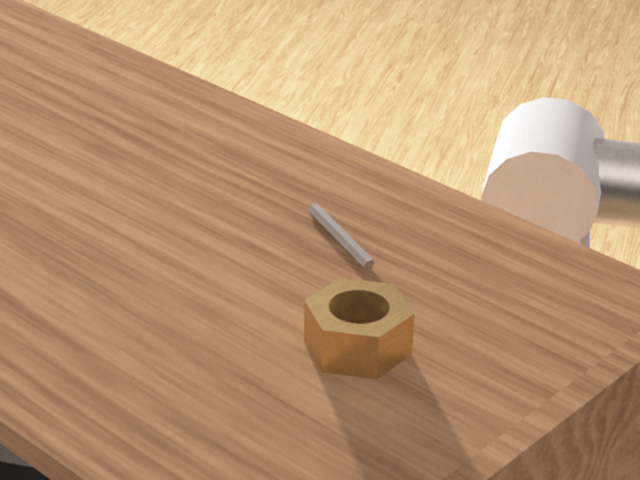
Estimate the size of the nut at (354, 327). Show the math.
Real span ≈ 3.6 cm
Edge pixels: (304, 322), (412, 334)
Span in pixels = sqrt((412 - 304)^2 + (334 - 322)^2) = 109 px
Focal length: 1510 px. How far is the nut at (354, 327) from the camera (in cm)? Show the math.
Distance from the camera = focal length * real span / span in pixels = 1510 * 3.6 / 109 = 49.9 cm
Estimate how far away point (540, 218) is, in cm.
99.2
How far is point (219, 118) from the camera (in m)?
0.654
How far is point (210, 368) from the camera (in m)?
0.497
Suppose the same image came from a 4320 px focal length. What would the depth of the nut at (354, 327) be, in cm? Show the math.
Distance from the camera = focal length * real span / span in pixels = 4320 * 3.6 / 109 = 142.7 cm
